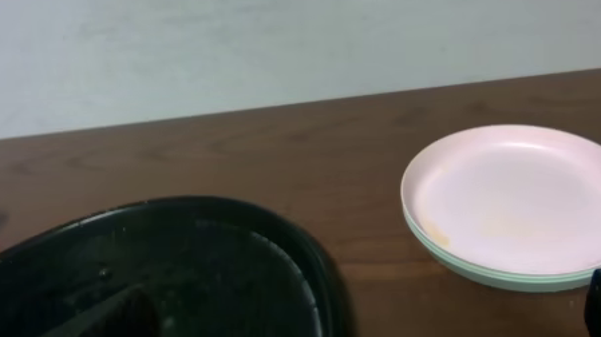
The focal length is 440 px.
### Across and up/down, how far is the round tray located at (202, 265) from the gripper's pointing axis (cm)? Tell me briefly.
Shift 13.0 cm left and 16.0 cm down.

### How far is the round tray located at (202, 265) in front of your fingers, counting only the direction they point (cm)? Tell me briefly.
I'd say 21.4 cm.

